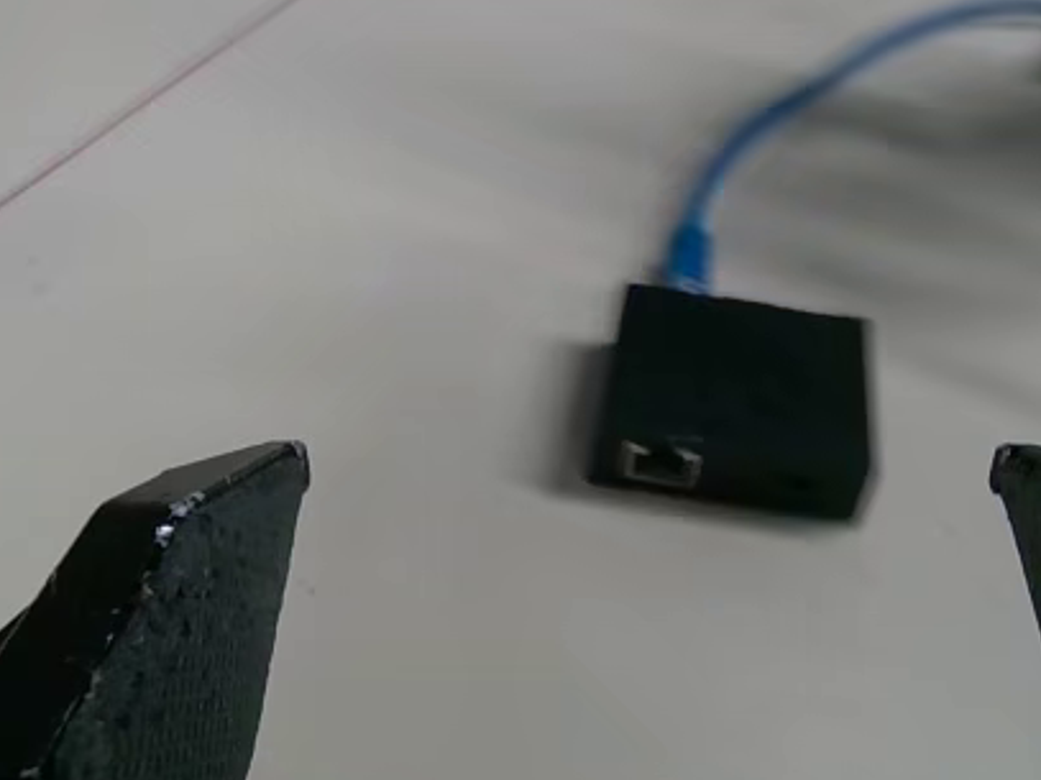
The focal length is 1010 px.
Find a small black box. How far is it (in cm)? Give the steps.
Position in the image: (732, 405)
Edges: (608, 382), (868, 425)
Span in pixels = √((868 − 608)² + (425 − 382)²) = 264 px
Real span ≈ 5.0 cm
Depth = focal length × real span ÷ span in pixels = 1010 × 5.0 ÷ 264 = 19.1 cm
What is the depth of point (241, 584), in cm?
8.3
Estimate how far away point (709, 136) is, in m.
0.28
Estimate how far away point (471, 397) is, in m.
0.21
